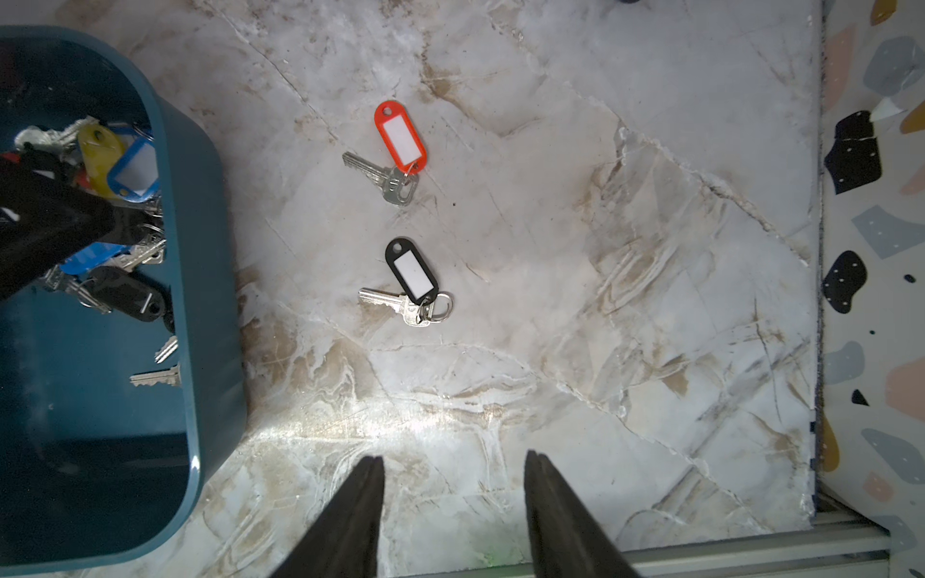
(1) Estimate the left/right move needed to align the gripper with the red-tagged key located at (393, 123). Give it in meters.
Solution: Left by 0.045 m
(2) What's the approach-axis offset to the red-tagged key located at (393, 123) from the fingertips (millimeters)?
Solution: 180 mm
